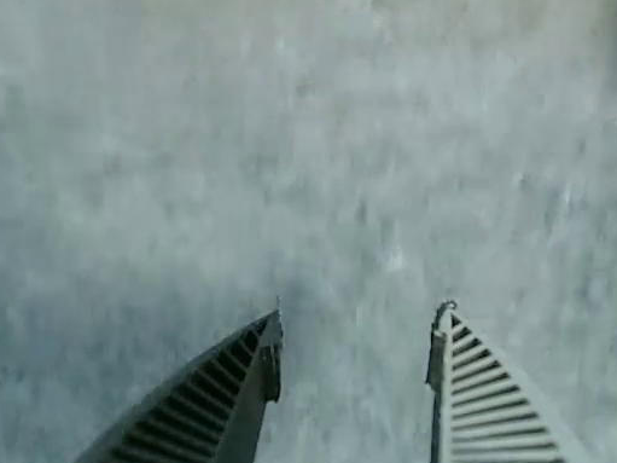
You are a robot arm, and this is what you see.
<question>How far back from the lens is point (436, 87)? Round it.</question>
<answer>The camera sees point (436, 87) at a depth of 22 centimetres.</answer>
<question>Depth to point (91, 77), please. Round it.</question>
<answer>Point (91, 77) lies at roughly 22 centimetres from the camera.</answer>
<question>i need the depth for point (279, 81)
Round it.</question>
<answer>The estimated depth of point (279, 81) from the camera is 22 centimetres.</answer>
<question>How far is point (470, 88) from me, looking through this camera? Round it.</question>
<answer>From the viewpoint of this photo, point (470, 88) is 23 centimetres away.</answer>
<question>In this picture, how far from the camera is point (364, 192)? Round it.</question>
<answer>From where the picture was taken, point (364, 192) is about 20 centimetres away.</answer>
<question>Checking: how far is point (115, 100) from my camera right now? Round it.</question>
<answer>The picture puts point (115, 100) at a depth of 21 centimetres.</answer>
